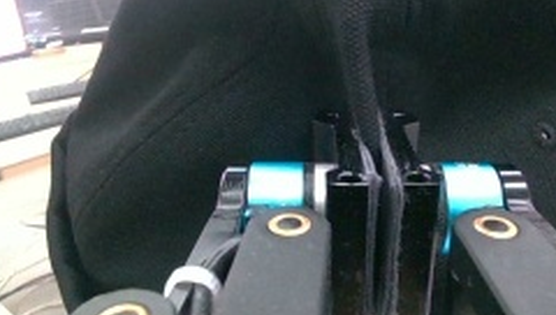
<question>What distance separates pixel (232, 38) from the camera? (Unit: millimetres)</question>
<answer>105 millimetres</answer>
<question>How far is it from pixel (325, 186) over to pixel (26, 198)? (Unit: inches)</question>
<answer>104.4 inches</answer>
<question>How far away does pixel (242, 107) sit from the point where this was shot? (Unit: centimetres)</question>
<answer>10.7 centimetres</answer>
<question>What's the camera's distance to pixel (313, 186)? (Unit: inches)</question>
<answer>3.4 inches</answer>
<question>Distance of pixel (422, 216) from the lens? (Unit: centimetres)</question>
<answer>8.3 centimetres</answer>
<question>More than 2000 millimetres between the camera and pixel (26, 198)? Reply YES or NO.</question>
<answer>YES</answer>
